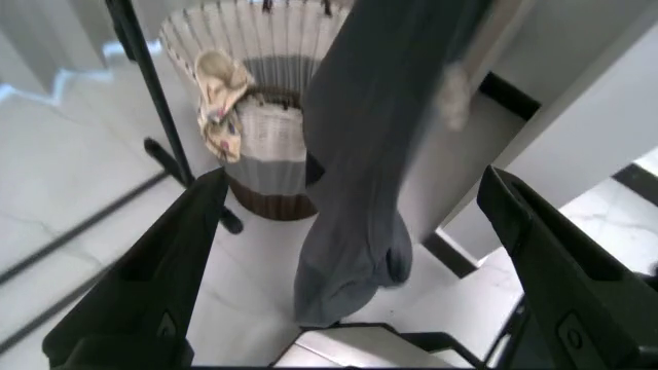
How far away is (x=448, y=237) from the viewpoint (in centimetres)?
86.8

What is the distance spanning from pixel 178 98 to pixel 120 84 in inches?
7.85

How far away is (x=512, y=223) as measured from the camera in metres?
0.203

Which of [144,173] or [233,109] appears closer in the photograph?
[233,109]

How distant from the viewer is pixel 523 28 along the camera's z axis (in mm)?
1125

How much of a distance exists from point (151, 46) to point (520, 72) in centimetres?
135.3

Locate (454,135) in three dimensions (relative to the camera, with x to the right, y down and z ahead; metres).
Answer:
(0.476, -0.197, 1.249)

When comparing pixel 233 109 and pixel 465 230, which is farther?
pixel 465 230

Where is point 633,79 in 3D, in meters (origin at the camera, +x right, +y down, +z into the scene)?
(0.398, -0.141, 0.431)

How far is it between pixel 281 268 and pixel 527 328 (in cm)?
60.8

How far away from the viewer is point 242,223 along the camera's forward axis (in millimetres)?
916

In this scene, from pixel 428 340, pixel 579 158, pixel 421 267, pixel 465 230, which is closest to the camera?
pixel 579 158

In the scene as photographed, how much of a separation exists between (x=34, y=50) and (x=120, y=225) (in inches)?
23.16

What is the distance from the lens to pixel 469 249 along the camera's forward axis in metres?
0.839

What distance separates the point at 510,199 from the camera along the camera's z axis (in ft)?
0.681

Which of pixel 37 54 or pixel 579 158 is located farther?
pixel 37 54

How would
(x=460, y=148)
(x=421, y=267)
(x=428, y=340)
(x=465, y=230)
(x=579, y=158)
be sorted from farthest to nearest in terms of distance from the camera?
1. (x=460, y=148)
2. (x=421, y=267)
3. (x=465, y=230)
4. (x=428, y=340)
5. (x=579, y=158)

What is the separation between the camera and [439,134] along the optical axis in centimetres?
123.6

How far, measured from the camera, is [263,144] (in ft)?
2.062

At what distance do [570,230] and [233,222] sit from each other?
82.8 cm

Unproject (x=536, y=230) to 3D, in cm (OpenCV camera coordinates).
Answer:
(11.4, 2.4, 18.2)

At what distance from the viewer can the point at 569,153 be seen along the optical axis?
537 mm

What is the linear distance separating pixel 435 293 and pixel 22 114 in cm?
131.9
